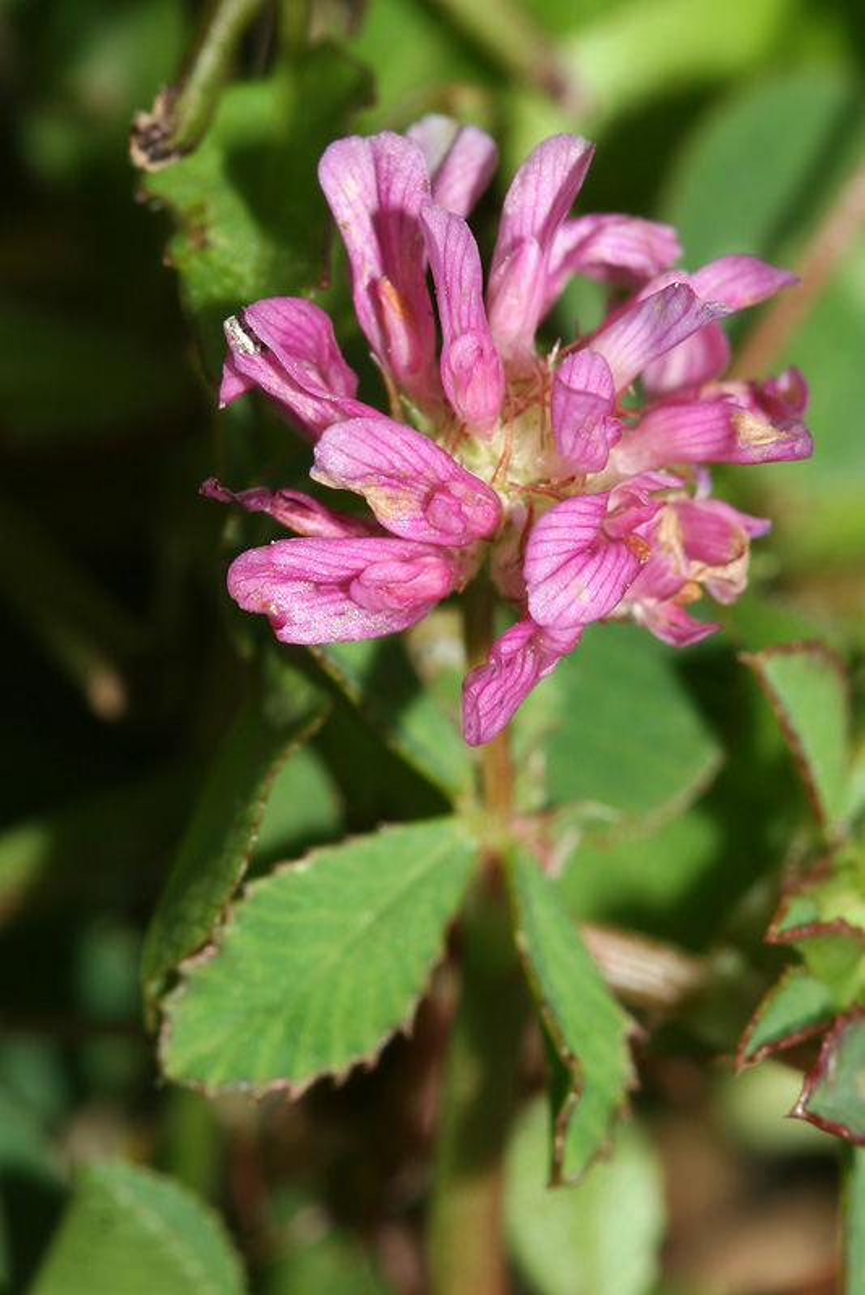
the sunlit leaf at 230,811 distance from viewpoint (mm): 72
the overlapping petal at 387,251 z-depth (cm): 7
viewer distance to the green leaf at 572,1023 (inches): 3
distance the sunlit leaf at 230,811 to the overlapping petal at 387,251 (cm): 2
